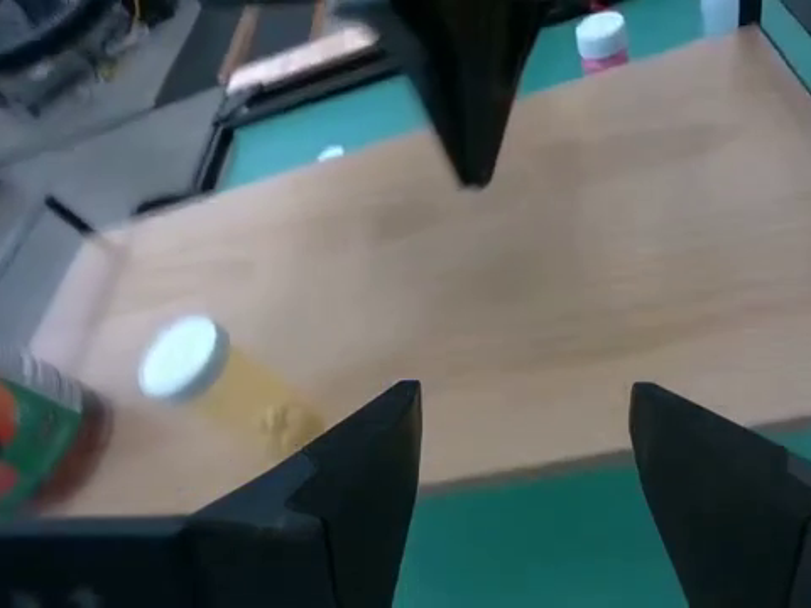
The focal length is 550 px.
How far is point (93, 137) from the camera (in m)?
2.902
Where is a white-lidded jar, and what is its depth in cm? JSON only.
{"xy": [602, 27], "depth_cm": 43.0}
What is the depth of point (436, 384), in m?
0.197
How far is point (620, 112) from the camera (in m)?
0.251
